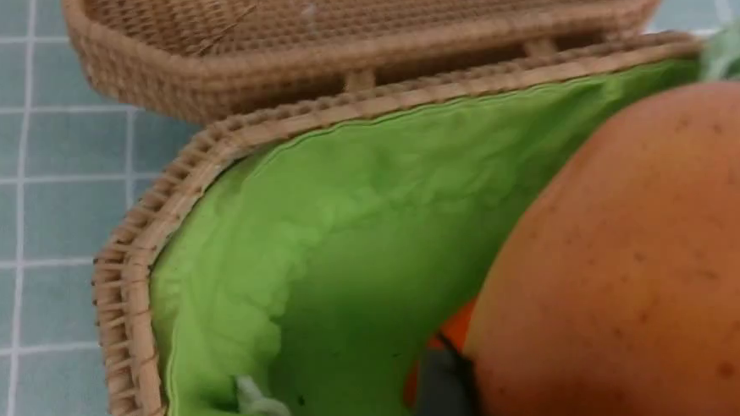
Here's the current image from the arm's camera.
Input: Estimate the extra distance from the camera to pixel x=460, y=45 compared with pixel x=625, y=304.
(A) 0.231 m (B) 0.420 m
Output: (A)
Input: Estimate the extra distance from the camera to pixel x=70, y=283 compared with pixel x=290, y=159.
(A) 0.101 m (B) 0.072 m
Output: (B)
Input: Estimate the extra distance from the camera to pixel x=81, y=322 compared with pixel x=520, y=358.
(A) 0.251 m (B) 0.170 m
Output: (A)
